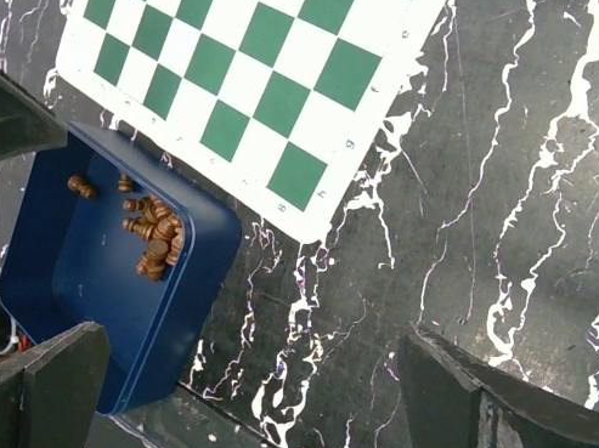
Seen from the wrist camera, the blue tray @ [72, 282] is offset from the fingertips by nineteen centimetres to the left.
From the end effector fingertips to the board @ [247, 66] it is twenty-nine centimetres.
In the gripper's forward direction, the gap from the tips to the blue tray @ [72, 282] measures twenty-four centimetres.
